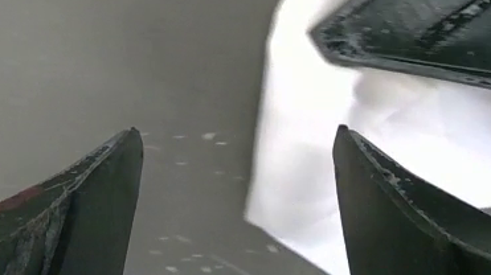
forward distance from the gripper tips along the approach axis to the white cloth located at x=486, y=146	38mm
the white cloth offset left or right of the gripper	106mm right
